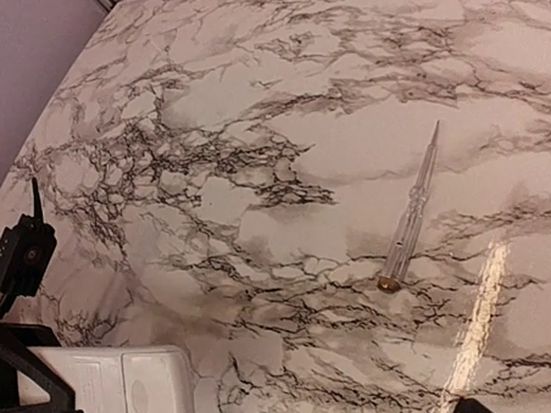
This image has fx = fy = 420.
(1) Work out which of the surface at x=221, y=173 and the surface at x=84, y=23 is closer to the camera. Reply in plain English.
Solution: The surface at x=221, y=173 is closest.
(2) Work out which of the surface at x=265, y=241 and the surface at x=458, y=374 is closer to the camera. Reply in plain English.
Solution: The surface at x=458, y=374 is closest.
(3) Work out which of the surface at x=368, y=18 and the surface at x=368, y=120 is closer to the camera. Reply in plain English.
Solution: The surface at x=368, y=120 is closest.
